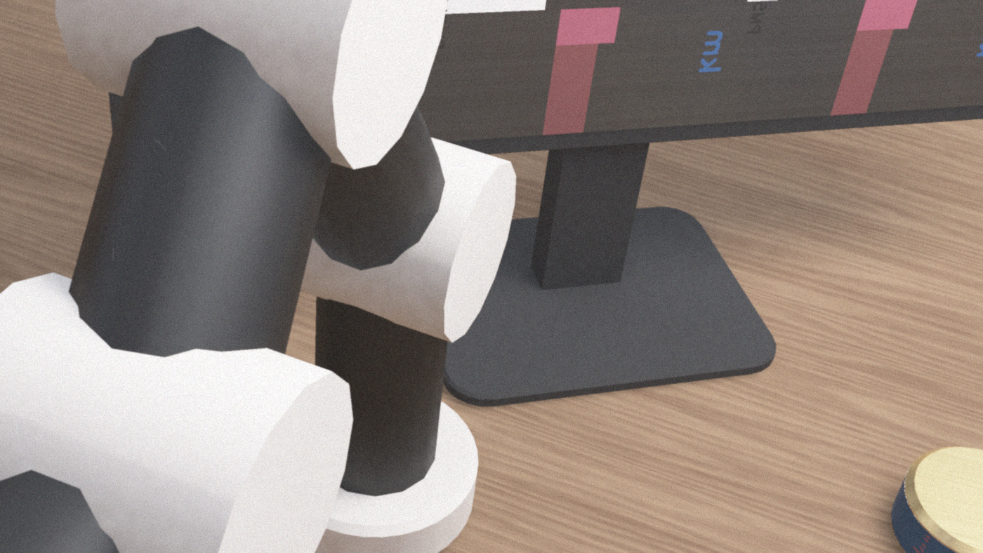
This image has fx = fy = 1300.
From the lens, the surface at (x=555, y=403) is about 0.783 m away.
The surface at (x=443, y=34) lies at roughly 0.696 m from the camera.
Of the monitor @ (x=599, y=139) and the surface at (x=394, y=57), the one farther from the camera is the monitor @ (x=599, y=139).
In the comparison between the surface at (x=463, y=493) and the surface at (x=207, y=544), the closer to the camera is the surface at (x=207, y=544).
